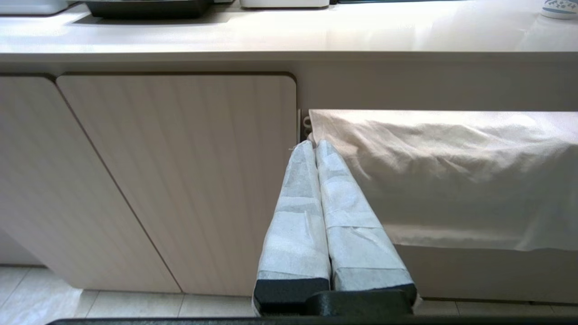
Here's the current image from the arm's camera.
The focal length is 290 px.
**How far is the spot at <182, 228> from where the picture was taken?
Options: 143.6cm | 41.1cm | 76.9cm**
76.9cm

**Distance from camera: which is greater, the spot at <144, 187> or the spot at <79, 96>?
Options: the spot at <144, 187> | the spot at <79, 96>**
the spot at <144, 187>

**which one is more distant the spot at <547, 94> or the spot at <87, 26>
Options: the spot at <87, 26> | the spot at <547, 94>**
the spot at <87, 26>

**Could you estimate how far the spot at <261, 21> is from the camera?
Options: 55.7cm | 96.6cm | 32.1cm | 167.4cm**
55.7cm

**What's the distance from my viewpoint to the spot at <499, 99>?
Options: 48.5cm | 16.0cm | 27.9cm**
48.5cm

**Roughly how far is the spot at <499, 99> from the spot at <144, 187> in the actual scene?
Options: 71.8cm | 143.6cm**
71.8cm

